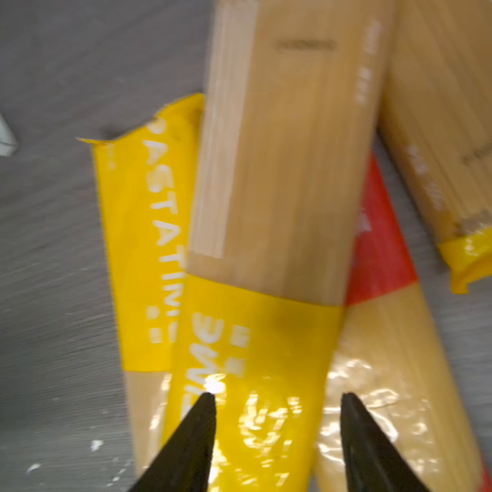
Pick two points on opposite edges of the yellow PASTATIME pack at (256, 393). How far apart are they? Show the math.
Real size ≈ 7.5 cm
Edge pixels: (173, 377), (321, 406)
Size in pixels = √((321 - 173)² + (406 - 377)²) = 151 px
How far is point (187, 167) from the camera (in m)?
0.161
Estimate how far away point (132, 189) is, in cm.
16.9
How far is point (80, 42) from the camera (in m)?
0.208
